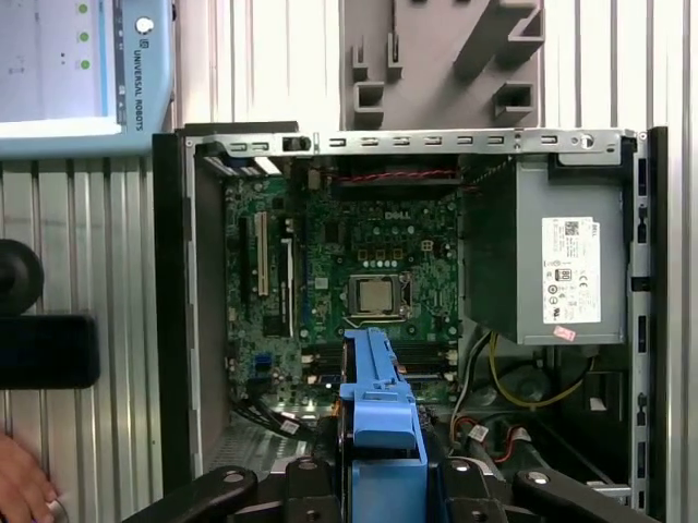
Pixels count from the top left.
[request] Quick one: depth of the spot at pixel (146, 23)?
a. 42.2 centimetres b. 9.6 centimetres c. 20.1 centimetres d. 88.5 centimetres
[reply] a
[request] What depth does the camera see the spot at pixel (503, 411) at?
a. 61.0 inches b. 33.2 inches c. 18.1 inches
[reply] c
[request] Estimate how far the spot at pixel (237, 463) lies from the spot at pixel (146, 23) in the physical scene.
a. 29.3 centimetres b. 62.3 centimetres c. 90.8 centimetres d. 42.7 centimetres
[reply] d
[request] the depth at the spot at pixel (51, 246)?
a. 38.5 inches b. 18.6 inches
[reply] b
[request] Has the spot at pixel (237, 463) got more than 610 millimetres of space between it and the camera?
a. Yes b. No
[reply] b
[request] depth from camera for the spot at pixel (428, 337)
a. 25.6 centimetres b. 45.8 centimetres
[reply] b
